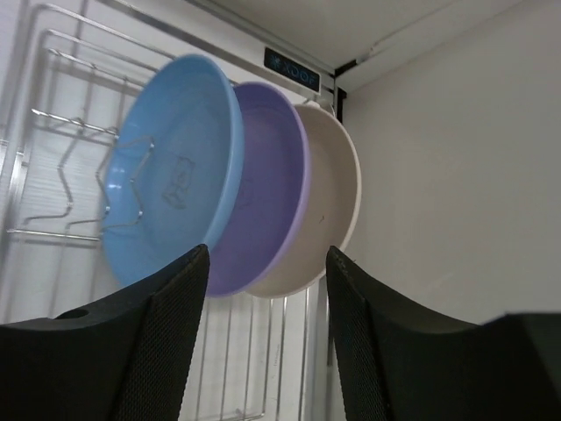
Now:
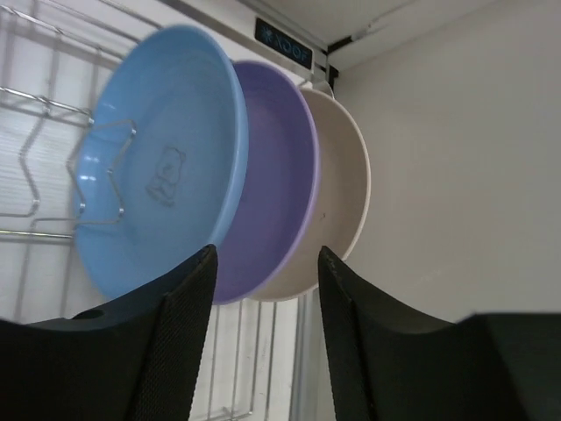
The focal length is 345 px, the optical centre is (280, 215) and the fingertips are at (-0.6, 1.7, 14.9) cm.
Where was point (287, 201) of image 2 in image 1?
[282, 203]
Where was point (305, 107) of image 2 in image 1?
[297, 120]
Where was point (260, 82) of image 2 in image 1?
[261, 101]
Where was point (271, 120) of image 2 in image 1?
[270, 133]
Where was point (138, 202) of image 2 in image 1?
[156, 206]
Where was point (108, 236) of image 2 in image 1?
[130, 238]
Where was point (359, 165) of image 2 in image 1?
[350, 170]
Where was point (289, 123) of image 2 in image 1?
[285, 134]
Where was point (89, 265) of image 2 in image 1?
[114, 263]
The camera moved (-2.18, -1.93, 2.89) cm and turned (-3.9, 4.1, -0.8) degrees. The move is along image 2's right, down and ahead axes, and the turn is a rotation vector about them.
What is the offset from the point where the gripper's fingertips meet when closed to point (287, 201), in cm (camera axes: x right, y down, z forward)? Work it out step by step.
Same point in image 1: (282, 203)
Lens distortion: small
Corrected for the turn = (282, 203) rotated by (3.9, -4.1, 0.8) degrees = (258, 179)
Disparity in x = 258 - 287 = -29 px
Pixels from centre = 258 - 280 = -22 px
Depth = (focal length · move right - pixels from centre · move ahead) / disparity = (345 · (-2.18) - (-22) · 2.89) / (-29) = (-752.1 - (-63.58)) / (-29) = -688.52 / (-29) = 23.7 cm
Right of the camera = (x - centre x) · depth / focal length = (287 - 280) · 23.7 / 345 = 0.5 cm
Down from the camera = (y - centre y) · depth / focal length = (201 - 215) · 23.7 / 345 = -1.0 cm
From the fingertips = (right, down, depth) - fingertips = (0.5, -1.0, 23.7) - (-0.6, 1.7, 14.9) = (1.1, -2.7, 8.8) cm
Between the fingers? no
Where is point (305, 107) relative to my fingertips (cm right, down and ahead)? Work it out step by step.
Same point in image 1: (297, 120)
Lens distortion: small
Corrected for the turn = (297, 120) rotated by (3.9, -4.1, 0.8) degrees = (274, 94)
Disparity in x = 274 - 305 = -31 px
Pixels from centre = 274 - 280 = -6 px
Depth = (focal length · move right - pixels from centre · move ahead) / disparity = (345 · (-2.18) - (-6) · 2.89) / (-31) = (-752.1 - (-17.34)) / (-31) = -734.76 / (-31) = 23.7 cm
Right of the camera = (x - centre x) · depth / focal length = (305 - 280) · 23.7 / 345 = 1.7 cm
Down from the camera = (y - centre y) · depth / focal length = (107 - 215) · 23.7 / 345 = -7.4 cm
From the fingertips = (right, down, depth) - fingertips = (1.7, -7.4, 23.7) - (-0.6, 1.7, 14.9) = (2.3, -9.1, 8.8) cm
Between the fingers? no
